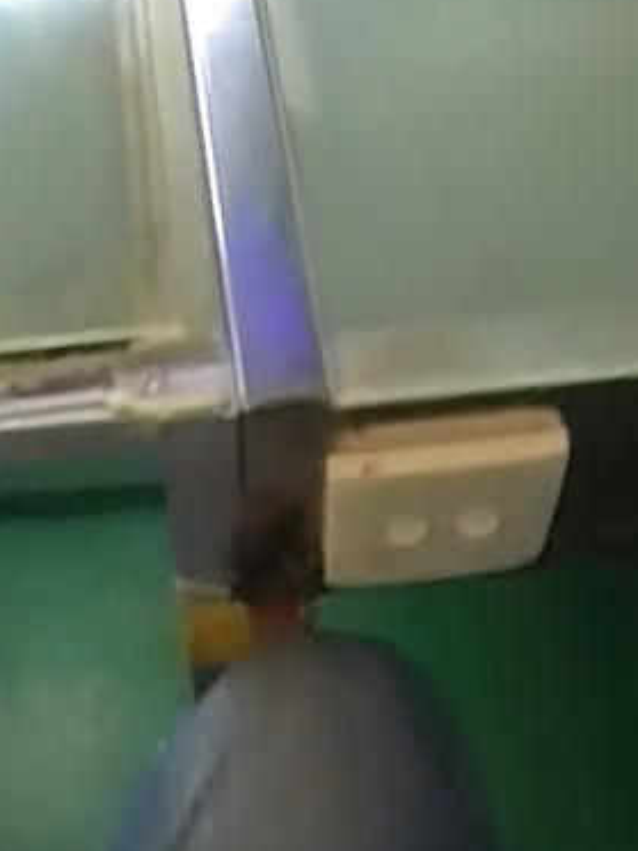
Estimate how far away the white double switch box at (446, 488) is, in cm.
53.6
